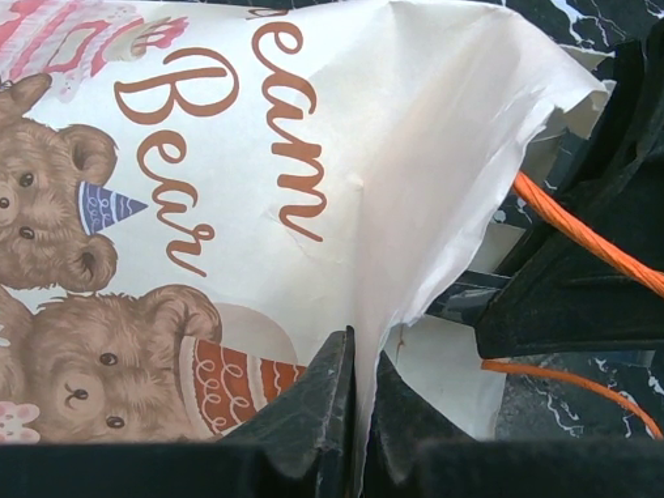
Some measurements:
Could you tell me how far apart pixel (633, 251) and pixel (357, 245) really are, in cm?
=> 9.5
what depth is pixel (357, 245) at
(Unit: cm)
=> 13.8
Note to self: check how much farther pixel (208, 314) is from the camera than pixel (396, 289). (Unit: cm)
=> 2.3
